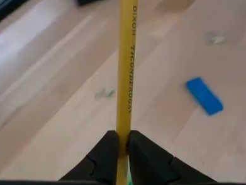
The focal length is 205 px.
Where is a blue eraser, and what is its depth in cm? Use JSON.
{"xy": [204, 96], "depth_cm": 25.6}
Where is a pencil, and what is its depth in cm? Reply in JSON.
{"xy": [127, 66], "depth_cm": 9.2}
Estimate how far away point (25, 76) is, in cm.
31.4
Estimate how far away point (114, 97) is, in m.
0.276
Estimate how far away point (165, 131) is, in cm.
24.3
